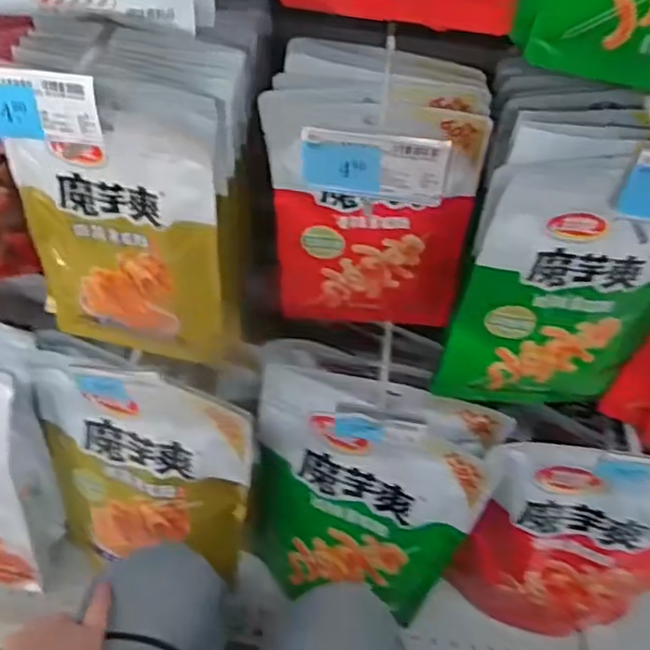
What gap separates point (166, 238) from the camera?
1.751 ft

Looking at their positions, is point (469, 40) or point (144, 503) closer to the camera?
point (469, 40)

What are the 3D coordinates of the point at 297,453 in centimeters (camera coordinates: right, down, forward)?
(-3.0, 14.1, 73.4)

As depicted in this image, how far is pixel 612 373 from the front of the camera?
1.941 ft

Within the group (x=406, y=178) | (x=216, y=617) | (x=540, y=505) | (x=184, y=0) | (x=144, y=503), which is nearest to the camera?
(x=406, y=178)

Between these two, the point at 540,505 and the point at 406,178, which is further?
the point at 540,505

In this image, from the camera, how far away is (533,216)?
1.521 ft

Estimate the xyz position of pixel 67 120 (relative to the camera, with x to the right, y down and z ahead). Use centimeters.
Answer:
(-14.4, -11.4, 37.4)

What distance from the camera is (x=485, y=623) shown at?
85.8 cm

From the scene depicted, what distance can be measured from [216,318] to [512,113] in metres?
0.292

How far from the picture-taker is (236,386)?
2.561 feet

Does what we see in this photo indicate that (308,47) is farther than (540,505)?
No

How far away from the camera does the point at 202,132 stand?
474 mm

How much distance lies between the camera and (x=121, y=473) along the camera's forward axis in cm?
75.7

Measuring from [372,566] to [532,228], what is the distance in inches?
18.30

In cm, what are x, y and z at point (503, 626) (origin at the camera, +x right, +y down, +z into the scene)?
(22.9, 38.6, 85.6)

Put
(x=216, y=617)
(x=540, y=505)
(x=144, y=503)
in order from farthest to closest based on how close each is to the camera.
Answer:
(x=144, y=503)
(x=540, y=505)
(x=216, y=617)

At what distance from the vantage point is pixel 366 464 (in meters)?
0.703

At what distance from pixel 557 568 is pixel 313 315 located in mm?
414

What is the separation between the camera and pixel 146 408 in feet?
2.307

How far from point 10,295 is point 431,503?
1.774 feet

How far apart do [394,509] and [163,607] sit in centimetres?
26.5

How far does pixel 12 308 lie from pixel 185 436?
0.281 metres
